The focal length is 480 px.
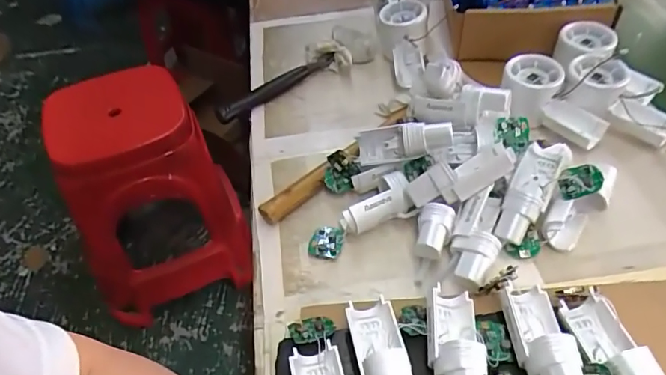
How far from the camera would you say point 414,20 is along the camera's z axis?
59.7 cm

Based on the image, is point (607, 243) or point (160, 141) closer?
point (607, 243)

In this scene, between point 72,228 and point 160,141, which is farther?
point 72,228

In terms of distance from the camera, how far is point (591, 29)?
21.47 inches

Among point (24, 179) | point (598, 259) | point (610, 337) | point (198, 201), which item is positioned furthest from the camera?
point (24, 179)

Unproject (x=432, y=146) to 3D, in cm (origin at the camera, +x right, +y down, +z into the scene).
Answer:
(8.8, -3.7, 43.1)

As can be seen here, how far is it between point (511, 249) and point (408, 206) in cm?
9.7

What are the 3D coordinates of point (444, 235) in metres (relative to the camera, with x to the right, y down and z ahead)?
(0.095, 0.041, 0.409)

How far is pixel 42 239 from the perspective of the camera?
1.391 metres

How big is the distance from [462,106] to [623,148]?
0.581ft

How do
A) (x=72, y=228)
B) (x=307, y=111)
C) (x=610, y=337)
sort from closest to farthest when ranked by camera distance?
(x=610, y=337) → (x=307, y=111) → (x=72, y=228)

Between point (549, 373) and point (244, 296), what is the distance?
98.3cm

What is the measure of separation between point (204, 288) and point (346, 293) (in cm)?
87.4

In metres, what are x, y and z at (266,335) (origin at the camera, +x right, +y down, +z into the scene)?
(-0.053, 0.119, 0.386)

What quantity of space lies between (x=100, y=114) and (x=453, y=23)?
741mm

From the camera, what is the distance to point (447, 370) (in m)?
0.313

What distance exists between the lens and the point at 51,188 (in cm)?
151.1

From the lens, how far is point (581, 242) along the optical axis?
420mm

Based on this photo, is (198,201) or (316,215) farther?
(198,201)

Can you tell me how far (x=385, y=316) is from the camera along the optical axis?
36.6 centimetres

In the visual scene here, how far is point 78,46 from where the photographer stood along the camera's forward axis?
2.248 metres

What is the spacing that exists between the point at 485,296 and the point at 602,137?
23.2 centimetres

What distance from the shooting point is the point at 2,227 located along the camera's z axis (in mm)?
1414
